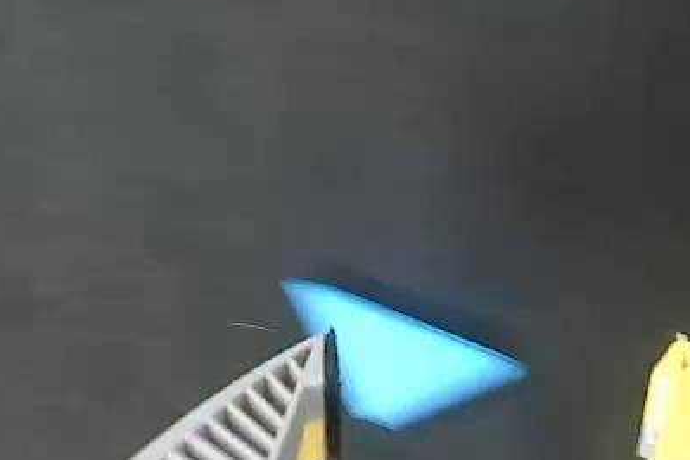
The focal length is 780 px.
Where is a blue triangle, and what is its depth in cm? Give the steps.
Position in the image: (393, 362)
Endpoints: (366, 420), (408, 314)
Apparent size = sqrt((408 - 366)^2 + (420 - 314)^2) = 114 px
Actual size ≈ 2.4 cm
Distance = focal length * actual size / apparent size = 780 * 2.4 / 114 = 16.4 cm
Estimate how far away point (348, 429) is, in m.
0.177
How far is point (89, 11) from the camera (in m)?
0.182
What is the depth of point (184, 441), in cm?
10.0
